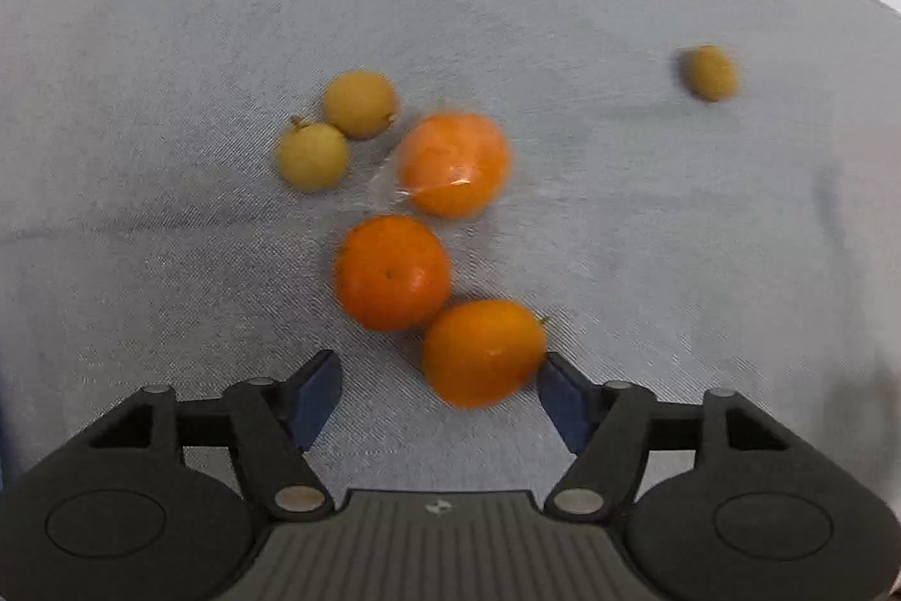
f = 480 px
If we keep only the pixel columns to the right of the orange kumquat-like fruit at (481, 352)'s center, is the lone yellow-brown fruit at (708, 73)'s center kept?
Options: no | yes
yes
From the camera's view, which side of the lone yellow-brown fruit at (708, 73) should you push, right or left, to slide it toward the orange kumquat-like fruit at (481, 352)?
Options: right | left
right
